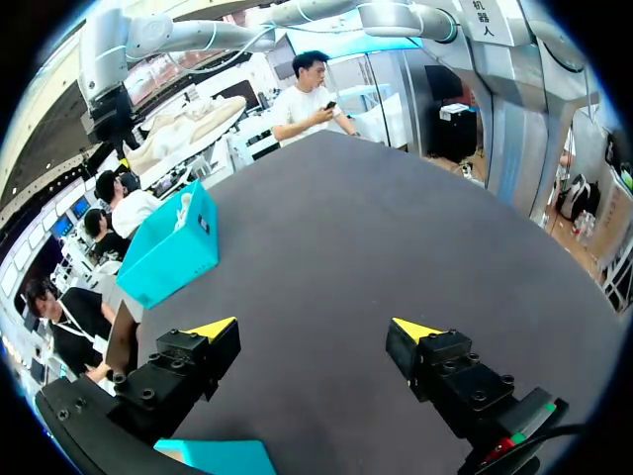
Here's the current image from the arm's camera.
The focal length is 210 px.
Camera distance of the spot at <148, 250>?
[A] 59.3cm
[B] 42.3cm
A
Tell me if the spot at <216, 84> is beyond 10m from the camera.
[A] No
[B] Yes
A
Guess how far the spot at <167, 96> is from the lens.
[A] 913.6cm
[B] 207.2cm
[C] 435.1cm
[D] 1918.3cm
C
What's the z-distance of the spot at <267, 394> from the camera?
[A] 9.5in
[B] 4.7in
A
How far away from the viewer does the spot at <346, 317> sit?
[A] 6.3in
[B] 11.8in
B
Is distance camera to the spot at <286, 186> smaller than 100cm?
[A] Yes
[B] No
A
